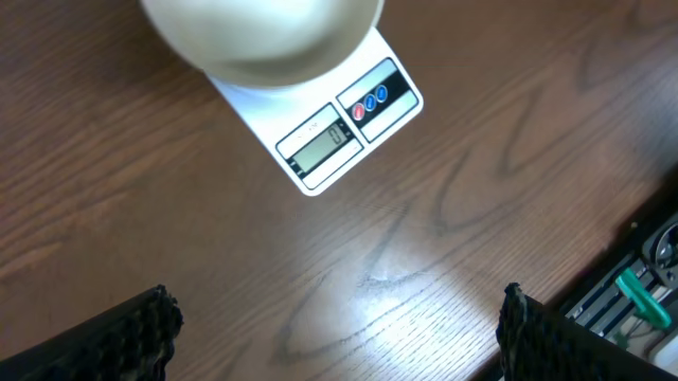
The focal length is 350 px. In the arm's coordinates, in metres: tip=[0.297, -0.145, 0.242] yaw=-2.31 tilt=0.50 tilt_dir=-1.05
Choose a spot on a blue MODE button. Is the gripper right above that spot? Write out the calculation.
Blue MODE button: pixel (382, 91)
Spot straight below the gripper: (301, 227)
Gap right in the picture: about 0.077 m
Gap up in the picture: about 0.132 m
Picture right, in the arm's axes = (cos(yaw), sin(yaw)) = (cos(-2.31), sin(-2.31)) = (-0.674, -0.739)
Picture up, in the arm's axes = (-sin(yaw), cos(yaw)) = (0.739, -0.674)
Move = gap right * picture right + gap up * picture up = 0.077 * (-0.674, -0.739) + 0.132 * (0.739, -0.674) = (0.046, -0.146) m
Target = tip + move = (0.297, -0.145) + (0.046, -0.146) = (0.343, -0.291) m
Length of the move = sqrt(0.046^2 + (-0.146)^2) = 0.153 m
Lined up (within 0.02 m)? 0.153 >= 0.02, so no
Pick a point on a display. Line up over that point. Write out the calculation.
Display: pixel (331, 139)
Spot straight below the gripper: (301, 227)
Gap right in the picture: about 0.027 m
Gap up in the picture: about 0.085 m
Picture right, in the arm's axes = (cos(yaw), sin(yaw)) = (cos(-2.31), sin(-2.31)) = (-0.674, -0.739)
Picture up, in the arm's axes = (-sin(yaw), cos(yaw)) = (0.739, -0.674)
Move = gap right * picture right + gap up * picture up = 0.027 * (-0.674, -0.739) + 0.085 * (0.739, -0.674) = (0.045, -0.077) m
Target = tip + move = (0.297, -0.145) + (0.045, -0.077) = (0.342, -0.222) m
Length of the move = sqrt(0.045^2 + (-0.077)^2) = 0.089 m
Lined up already (within 0.02 m)? 0.089 >= 0.02, so no
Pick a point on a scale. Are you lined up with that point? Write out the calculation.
Scale: pixel (321, 121)
Spot straight below the gripper: (301, 227)
Gap right in the picture: about 0.017 m
Gap up in the picture: about 0.101 m
Picture right, in the arm's axes = (cos(yaw), sin(yaw)) = (cos(-2.31), sin(-2.31)) = (-0.674, -0.739)
Picture up, in the arm's axes = (-sin(yaw), cos(yaw)) = (0.739, -0.674)
Move = gap right * picture right + gap up * picture up = 0.017 * (-0.674, -0.739) + 0.101 * (0.739, -0.674) = (0.063, -0.081) m
Target = tip + move = (0.297, -0.145) + (0.063, -0.081) = (0.360, -0.226) m
Length of the move = sqrt(0.063^2 + (-0.081)^2) = 0.103 m
Lined up (within 0.02 m)? 0.103 >= 0.02, so no
